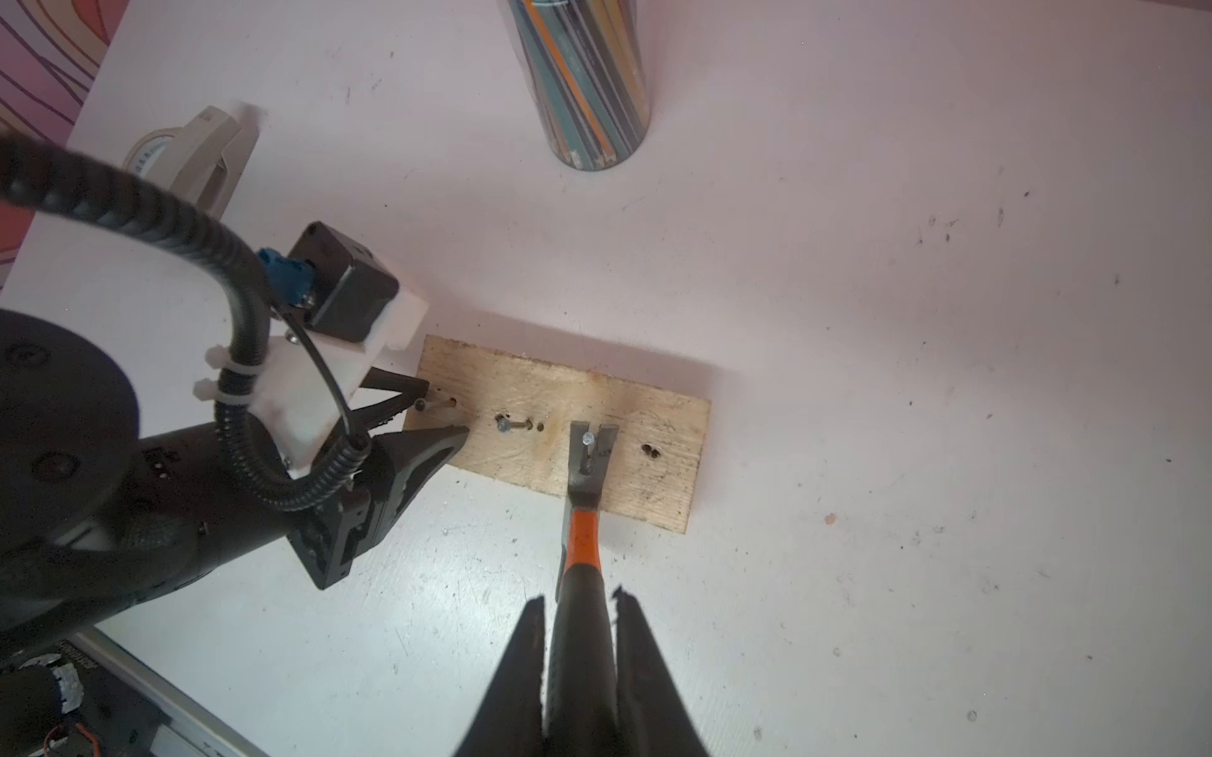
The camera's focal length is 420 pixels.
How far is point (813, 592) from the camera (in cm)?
27.7
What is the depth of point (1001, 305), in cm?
27.9
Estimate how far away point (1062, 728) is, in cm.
24.7
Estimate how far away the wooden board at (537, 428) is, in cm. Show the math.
Real size: about 18.9 cm
Edges: (424, 400), (699, 468)
Size in the image = sqrt((699 - 424)^2 + (468 - 400)^2) = 283 px
Depth = focal length * real size / size in the image = 420 * 18.9 / 283 = 28.0 cm
